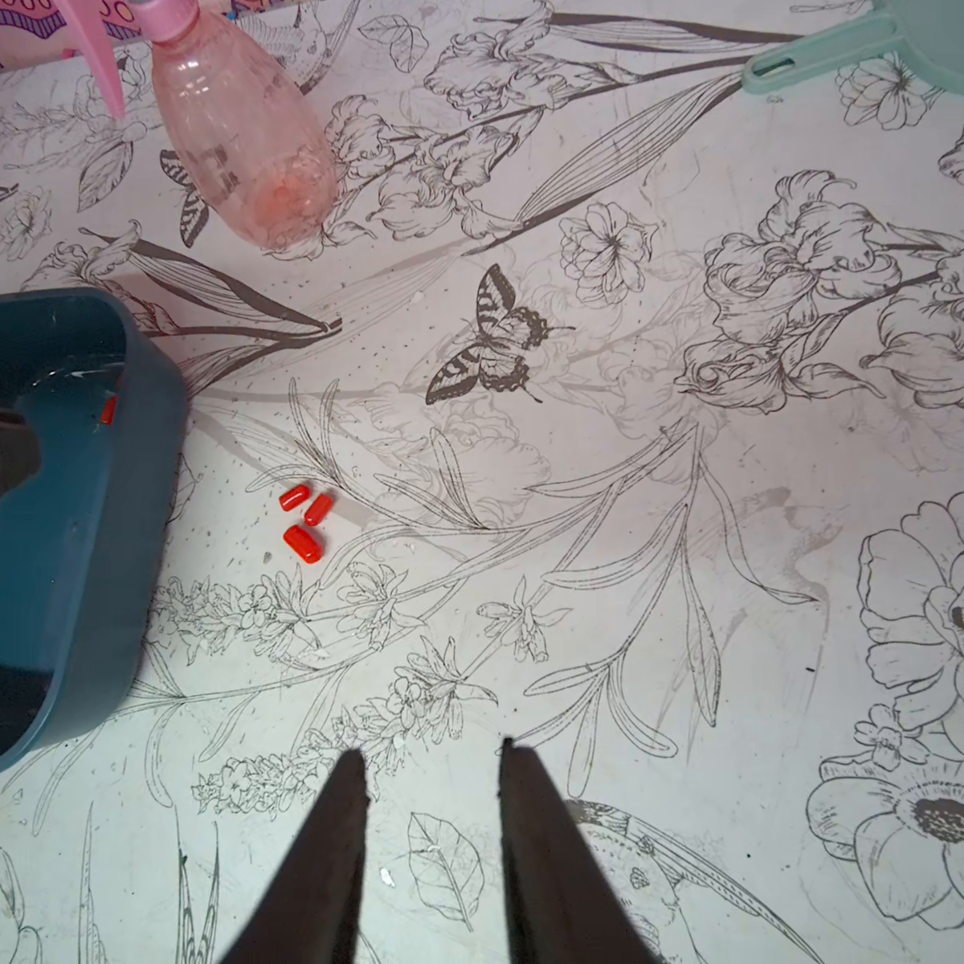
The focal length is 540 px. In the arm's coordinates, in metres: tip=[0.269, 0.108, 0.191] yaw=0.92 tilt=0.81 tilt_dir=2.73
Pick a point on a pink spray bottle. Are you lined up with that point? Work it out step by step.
Pink spray bottle: at (247, 135)
Spot straight below the gripper: (525, 708)
Error right in the image: about -0.136 m
Error up in the image: about 0.281 m
Image right, in the arm's axes = (cos(yaw), sin(yaw)) = (cos(0.92), sin(0.92)) = (0.606, 0.796)
Image up, in the arm's axes = (-sin(yaw), cos(yaw)) = (-0.796, 0.606)
Move = error right * image right + error up * image up = -0.136 * (0.606, 0.796) + 0.281 * (-0.796, 0.606) = (-0.306, 0.062) m
Goal = tip + move = (0.269, 0.108) + (-0.306, 0.062) = (-0.037, 0.170) m
Length of the move = sqrt((-0.306)^2 + 0.062^2) = 0.312 m
Lined up (within 0.02 m)? 0.312 >= 0.02, so no
